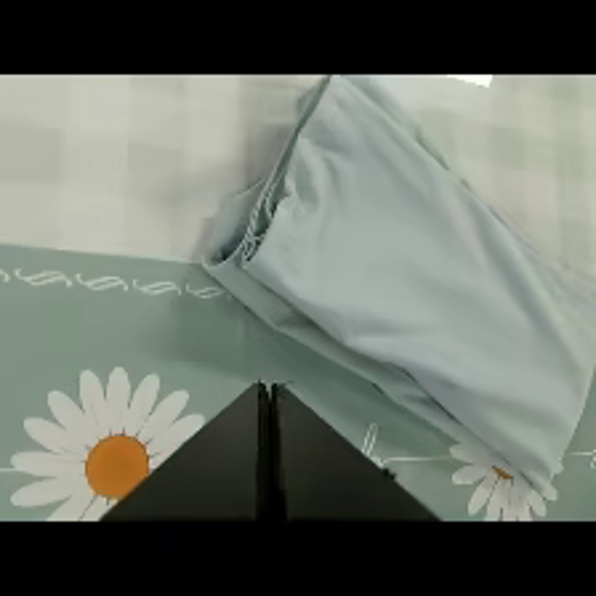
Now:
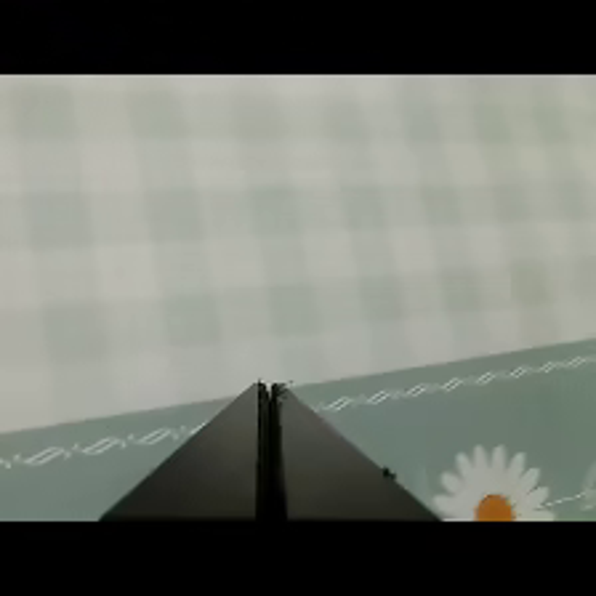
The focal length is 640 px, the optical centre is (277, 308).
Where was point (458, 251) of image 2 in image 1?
[511, 190]
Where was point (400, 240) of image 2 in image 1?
[459, 166]
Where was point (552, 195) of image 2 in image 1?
out of view
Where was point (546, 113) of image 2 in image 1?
out of view
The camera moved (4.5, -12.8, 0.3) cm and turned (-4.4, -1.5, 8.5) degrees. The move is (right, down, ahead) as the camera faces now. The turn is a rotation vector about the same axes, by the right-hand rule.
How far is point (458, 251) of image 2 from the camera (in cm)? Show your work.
In image 1: (511, 190)
Lens distortion: small
Without the rotation = (511, 190) rotated by (4.4, 1.5, -8.5) degrees = (511, 101)
Disparity in y = 101 - 251 = -150 px
Pixels from centre = 101 - 308 = -207 px
Depth = (focal length * move down - pixels from centre * move ahead) / disparity = (640 * (-12.8) - (-207) * 0.3) / (-150) = (-8192 - (-62.1)) / (-150) = -8129.9 / (-150) = 54.2 cm
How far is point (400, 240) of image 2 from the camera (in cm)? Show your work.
In image 1: (459, 166)
Lens distortion: small
Without the rotation = (459, 166) rotated by (4.4, 1.5, -8.5) degrees = (454, 85)
Disparity in y = 85 - 240 = -155 px
Pixels from centre = 85 - 308 = -223 px
Depth = (focal length * move down - pixels from centre * move ahead) / disparity = (640 * (-12.8) - (-223) * 0.3) / (-155) = (-8192 - (-66.9)) / (-155) = -8125.1 / (-155) = 52.4 cm
